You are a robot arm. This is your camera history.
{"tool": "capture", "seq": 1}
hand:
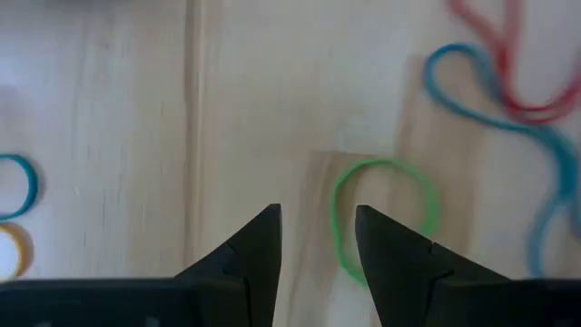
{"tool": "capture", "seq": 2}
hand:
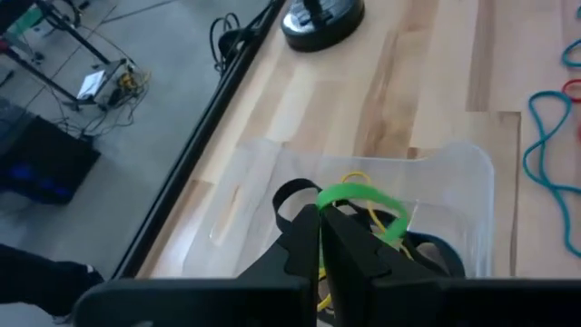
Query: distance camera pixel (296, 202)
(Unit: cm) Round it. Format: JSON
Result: {"value_cm": 31}
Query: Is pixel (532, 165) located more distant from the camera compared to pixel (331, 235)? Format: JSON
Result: {"value": true}
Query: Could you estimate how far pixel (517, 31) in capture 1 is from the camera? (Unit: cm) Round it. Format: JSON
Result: {"value_cm": 13}
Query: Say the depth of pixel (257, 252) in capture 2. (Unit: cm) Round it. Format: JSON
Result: {"value_cm": 30}
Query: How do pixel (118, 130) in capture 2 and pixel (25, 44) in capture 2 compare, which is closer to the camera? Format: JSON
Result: {"value": "pixel (118, 130) in capture 2"}
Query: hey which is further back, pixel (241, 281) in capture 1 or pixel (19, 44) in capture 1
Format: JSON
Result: {"value": "pixel (19, 44) in capture 1"}
